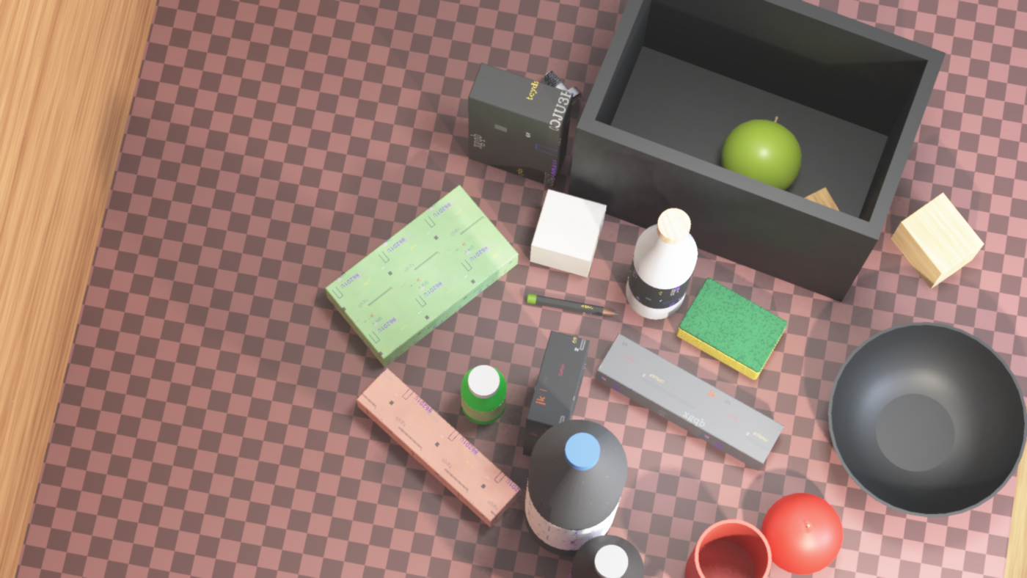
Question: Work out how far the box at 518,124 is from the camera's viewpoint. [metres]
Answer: 2.19 meters

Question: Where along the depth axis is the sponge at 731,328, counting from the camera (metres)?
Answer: 2.26 meters

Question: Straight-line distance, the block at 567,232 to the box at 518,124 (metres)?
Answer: 0.13 meters

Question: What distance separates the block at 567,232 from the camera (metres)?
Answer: 2.26 meters

